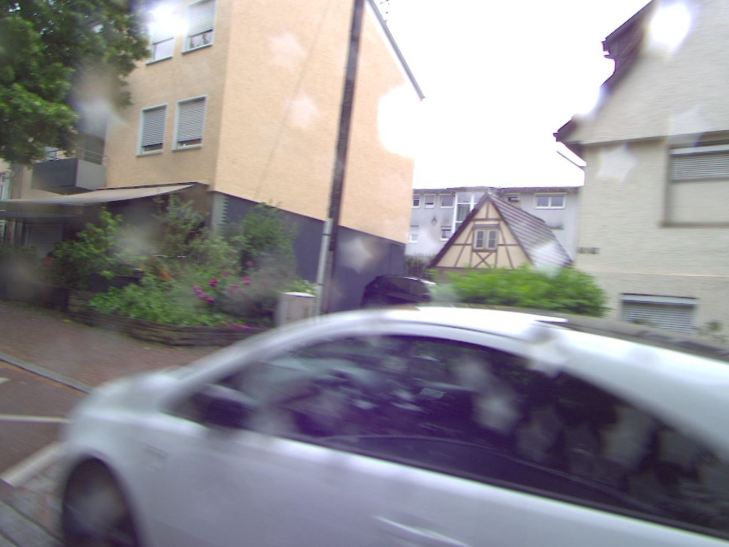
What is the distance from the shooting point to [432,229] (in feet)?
137

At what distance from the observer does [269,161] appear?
16.4 meters

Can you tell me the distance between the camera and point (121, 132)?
1811cm

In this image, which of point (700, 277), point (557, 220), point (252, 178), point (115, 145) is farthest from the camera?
point (557, 220)

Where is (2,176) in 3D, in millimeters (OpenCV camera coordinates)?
(-15234, -3893, 23870)

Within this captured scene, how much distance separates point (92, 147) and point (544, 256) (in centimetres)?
1919

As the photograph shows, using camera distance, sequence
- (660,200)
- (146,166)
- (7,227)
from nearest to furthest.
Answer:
(660,200) < (146,166) < (7,227)

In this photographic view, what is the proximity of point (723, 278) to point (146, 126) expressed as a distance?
16151 millimetres

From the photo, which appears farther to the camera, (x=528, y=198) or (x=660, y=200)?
(x=528, y=198)

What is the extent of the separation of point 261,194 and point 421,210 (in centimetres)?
2721

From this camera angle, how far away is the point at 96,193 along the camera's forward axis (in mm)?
17159

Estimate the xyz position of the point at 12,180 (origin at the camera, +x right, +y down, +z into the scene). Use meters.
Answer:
(-14.21, -3.59, 22.86)

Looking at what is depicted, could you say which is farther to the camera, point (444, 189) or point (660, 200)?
point (444, 189)

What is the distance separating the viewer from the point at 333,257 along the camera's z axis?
1171 centimetres

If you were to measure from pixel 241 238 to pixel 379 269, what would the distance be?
848 cm

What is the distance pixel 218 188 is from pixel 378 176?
736cm

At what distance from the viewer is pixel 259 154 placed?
1612cm

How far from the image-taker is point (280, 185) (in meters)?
16.8

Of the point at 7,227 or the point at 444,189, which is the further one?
the point at 444,189

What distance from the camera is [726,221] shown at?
9.02 metres

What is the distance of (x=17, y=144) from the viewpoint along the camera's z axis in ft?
32.6

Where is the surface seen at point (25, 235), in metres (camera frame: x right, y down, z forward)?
(-13.32, -1.40, 22.16)

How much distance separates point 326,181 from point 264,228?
15.6ft
